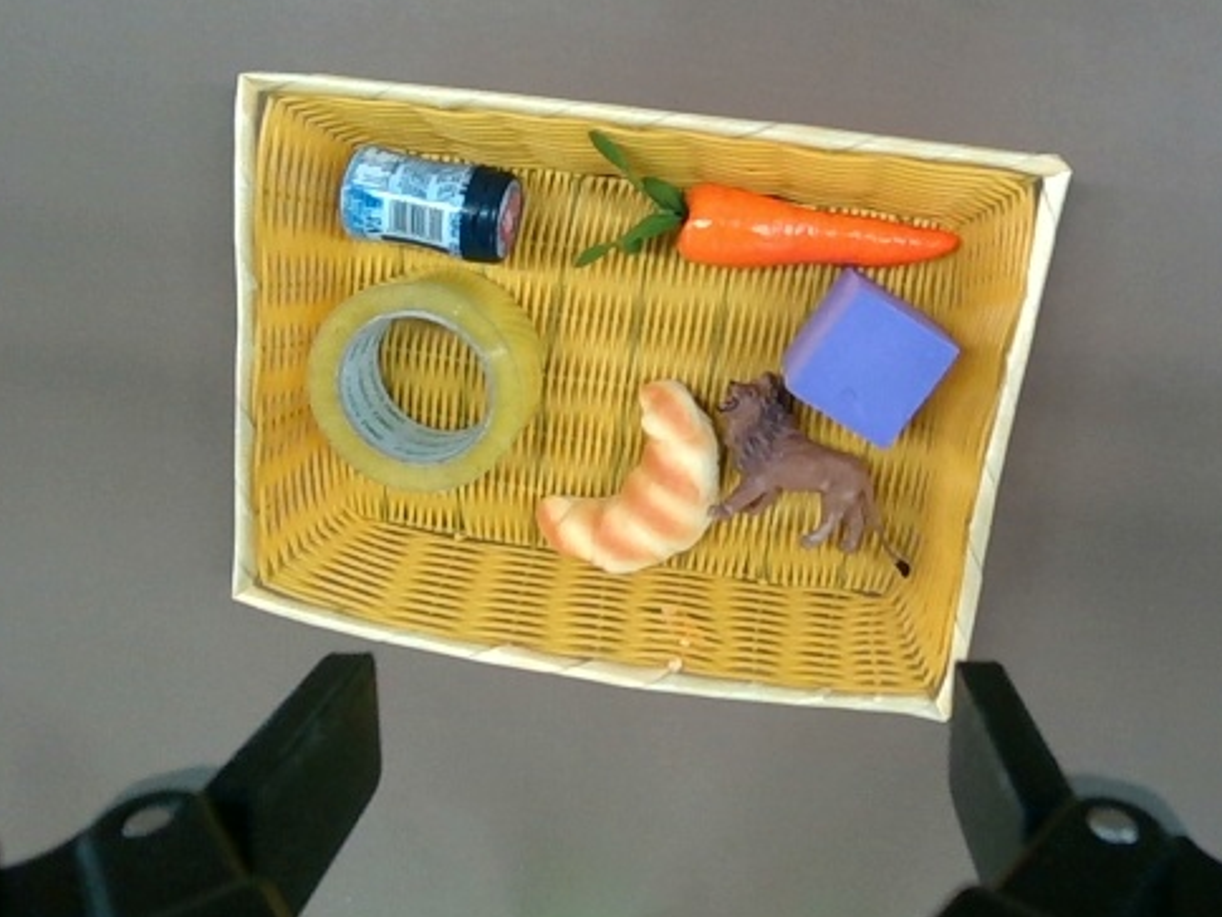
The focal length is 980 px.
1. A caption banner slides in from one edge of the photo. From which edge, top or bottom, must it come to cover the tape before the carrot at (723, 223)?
Bottom.
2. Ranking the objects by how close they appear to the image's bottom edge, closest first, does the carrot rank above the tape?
No.
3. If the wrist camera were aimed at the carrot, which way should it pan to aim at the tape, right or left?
Left.
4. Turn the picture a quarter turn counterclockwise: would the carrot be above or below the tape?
Above.
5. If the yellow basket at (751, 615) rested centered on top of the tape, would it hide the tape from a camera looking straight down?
Yes.
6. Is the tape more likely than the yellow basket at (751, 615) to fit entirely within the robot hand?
Yes.
